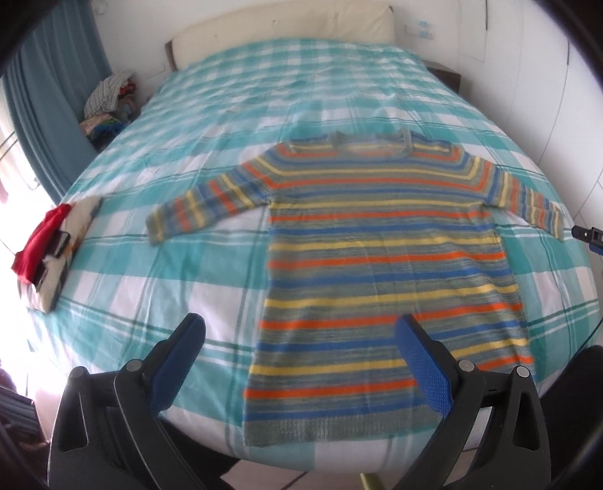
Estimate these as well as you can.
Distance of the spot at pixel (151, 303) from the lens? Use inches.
I'd estimate 11.3 in.

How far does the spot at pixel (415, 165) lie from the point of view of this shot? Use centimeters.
Maybe 36.9 cm.

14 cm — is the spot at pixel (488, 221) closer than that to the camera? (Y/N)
N

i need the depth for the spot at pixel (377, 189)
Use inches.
Maybe 13.7 in.

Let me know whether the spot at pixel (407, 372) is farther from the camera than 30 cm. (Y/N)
N

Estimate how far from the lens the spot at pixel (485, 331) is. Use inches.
It's about 7.8 in away.

